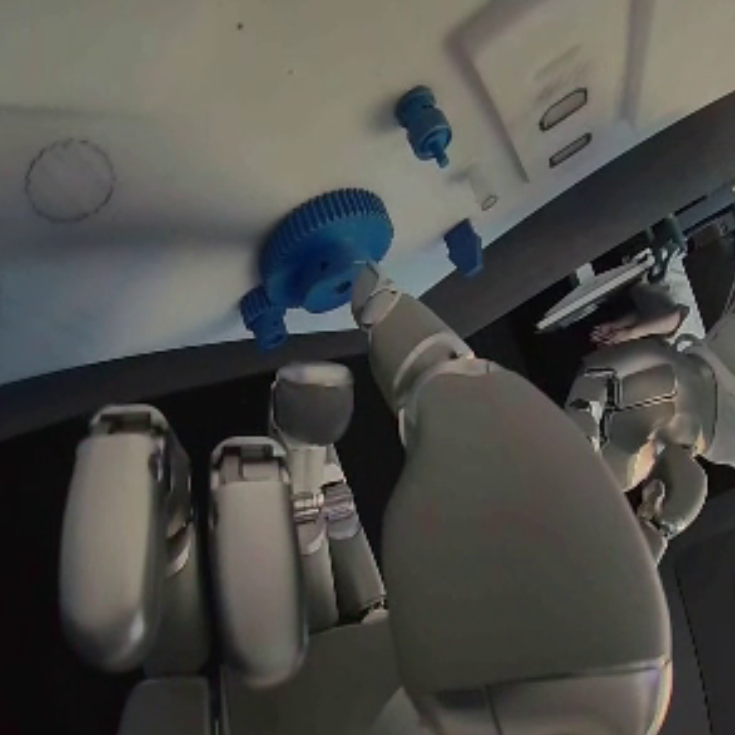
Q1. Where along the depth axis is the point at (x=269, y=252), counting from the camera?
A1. 0.130 m.

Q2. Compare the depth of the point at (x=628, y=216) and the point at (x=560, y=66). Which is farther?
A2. The point at (x=628, y=216).

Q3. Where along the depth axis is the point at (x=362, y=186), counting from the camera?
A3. 0.131 m.

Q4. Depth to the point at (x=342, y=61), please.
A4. 0.078 m.

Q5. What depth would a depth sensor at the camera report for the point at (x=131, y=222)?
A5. 0.086 m.

